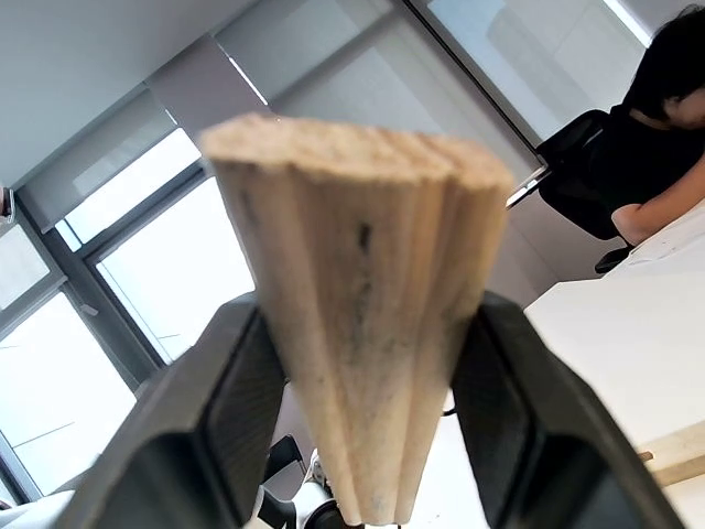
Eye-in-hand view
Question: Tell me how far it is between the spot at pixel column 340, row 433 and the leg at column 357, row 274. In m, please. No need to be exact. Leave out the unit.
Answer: 0.05

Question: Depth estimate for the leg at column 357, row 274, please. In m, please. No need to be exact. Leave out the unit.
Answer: 0.06

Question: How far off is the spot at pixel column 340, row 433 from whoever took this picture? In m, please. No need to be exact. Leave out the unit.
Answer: 0.09

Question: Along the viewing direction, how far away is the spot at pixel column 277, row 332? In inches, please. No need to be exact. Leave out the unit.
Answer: 3

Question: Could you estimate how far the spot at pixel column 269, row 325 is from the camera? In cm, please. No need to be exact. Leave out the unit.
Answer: 7

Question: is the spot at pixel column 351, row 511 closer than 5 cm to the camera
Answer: No.

